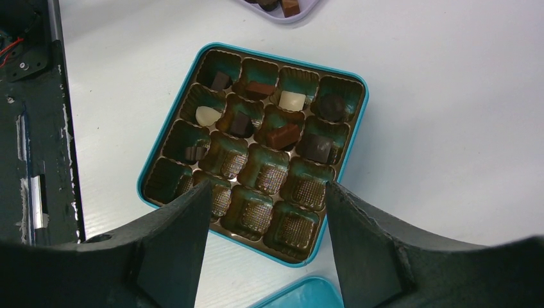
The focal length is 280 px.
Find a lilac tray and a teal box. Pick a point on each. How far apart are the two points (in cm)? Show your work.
Lilac tray: pixel (274, 15), depth: about 35.7 cm
Teal box: pixel (269, 179), depth: about 29.4 cm
Difference in the image plane: about 20.6 cm
Depth difference = 35.7 - 29.4 = 6.3 cm
Straight-line distance = sqrt(difference in the image plane^2 + depth difference^2) = sqrt(20.6^2 + 6.3^2) = 21.5 cm
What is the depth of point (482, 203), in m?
0.262
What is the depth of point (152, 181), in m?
0.276
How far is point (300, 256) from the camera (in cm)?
24.4
